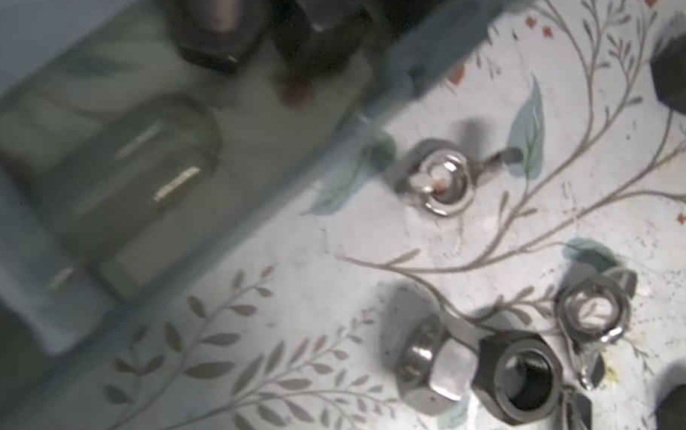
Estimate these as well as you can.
Question: The silver hex nut @ 431,365 closer than the grey hex nut @ 516,379? (Y/N)
Answer: Y.

Question: The grey hex nut @ 516,379 is how far from the silver hex nut @ 431,365?
Answer: Approx. 4.4cm.

Question: Along the viewing direction, how far away is point 490,97?
Answer: Approx. 16.3cm.

